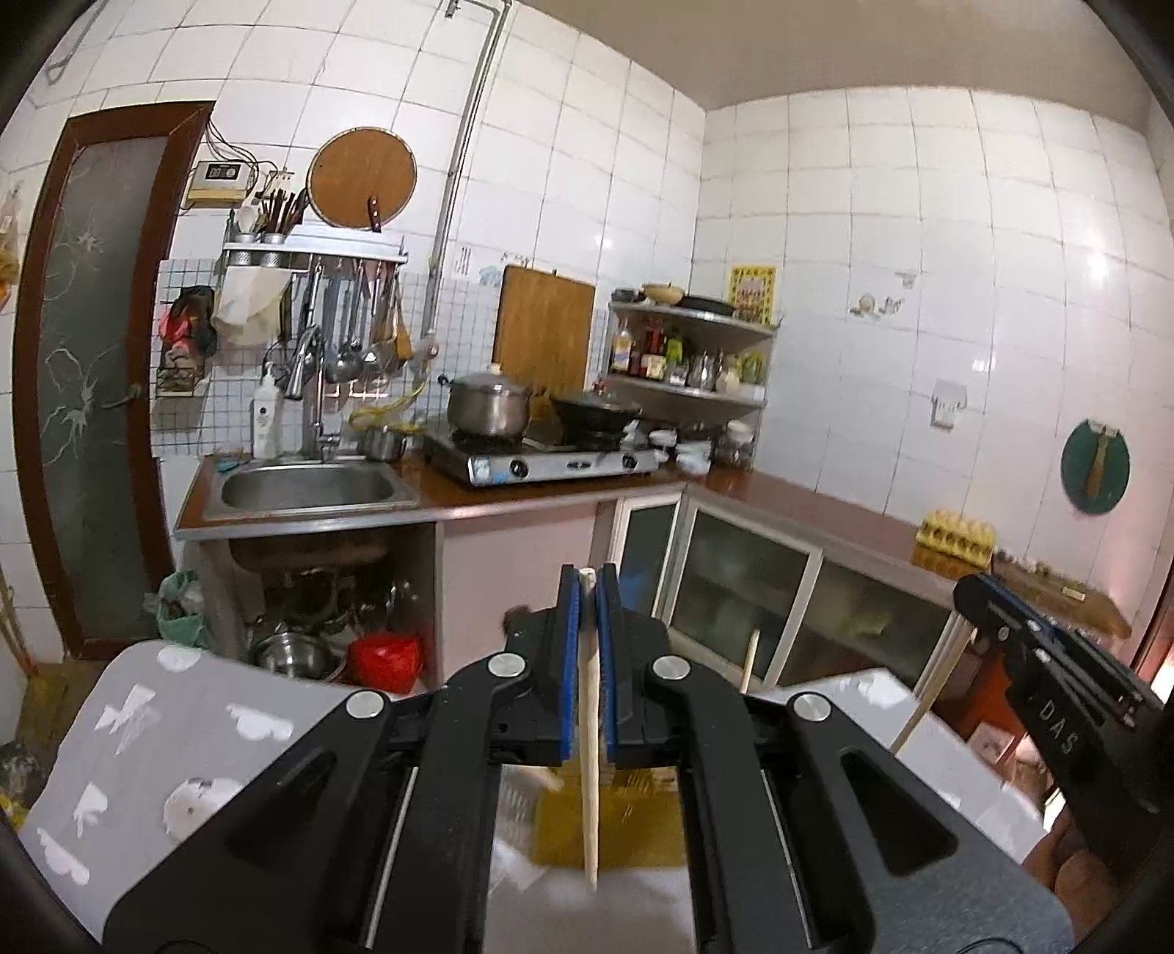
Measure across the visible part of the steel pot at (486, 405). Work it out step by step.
Physical size ≈ 24.7 cm
Opposite edges: (447, 412), (530, 396)
Size in the image = √((530 − 447)² + (412 − 396)²) = 85 px
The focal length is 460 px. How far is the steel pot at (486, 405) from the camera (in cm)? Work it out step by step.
Distance from the camera = focal length × physical size / size in the image = 460 × 24.7 / 85 = 133.7 cm
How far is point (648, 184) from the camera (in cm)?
185.8
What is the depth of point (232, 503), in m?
0.806
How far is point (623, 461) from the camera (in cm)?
146.1
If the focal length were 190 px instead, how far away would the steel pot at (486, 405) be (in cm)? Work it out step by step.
Distance from the camera = focal length × physical size / size in the image = 190 × 24.7 / 85 = 55.2 cm
